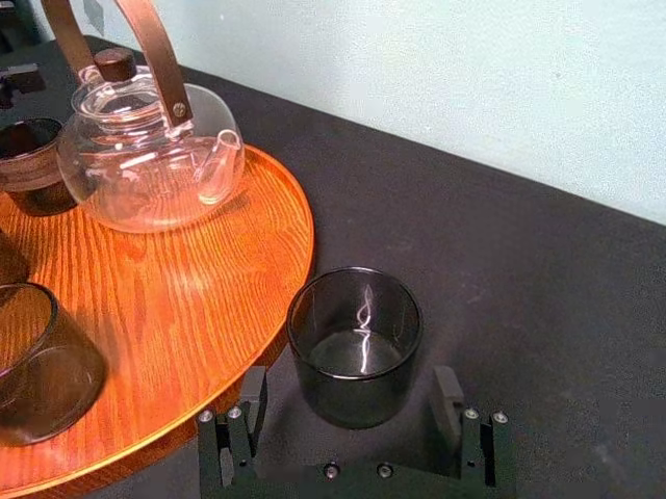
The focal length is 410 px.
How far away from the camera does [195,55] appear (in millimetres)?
569

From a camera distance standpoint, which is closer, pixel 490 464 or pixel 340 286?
pixel 490 464

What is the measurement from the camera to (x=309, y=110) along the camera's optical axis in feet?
1.552

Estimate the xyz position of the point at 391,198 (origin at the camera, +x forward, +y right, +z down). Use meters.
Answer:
(0.348, 0.048, -0.049)

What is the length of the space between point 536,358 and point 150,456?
8.53 inches

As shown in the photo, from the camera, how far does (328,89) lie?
44.8 cm

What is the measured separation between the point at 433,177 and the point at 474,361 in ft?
0.598

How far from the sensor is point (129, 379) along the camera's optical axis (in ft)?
0.791

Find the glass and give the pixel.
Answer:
(354,337)

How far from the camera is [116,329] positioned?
0.881 feet

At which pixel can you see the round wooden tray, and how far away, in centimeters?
[188, 282], 29.4 centimeters

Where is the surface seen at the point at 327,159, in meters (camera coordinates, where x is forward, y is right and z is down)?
(0.397, -0.008, -0.093)

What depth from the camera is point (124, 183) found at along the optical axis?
292 mm

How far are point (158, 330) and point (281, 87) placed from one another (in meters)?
0.343

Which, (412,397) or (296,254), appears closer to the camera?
(412,397)

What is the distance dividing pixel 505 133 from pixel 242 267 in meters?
0.246

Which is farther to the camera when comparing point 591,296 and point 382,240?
point 382,240

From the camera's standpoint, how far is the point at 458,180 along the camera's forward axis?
1.178 ft

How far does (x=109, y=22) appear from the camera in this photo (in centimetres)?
67.0
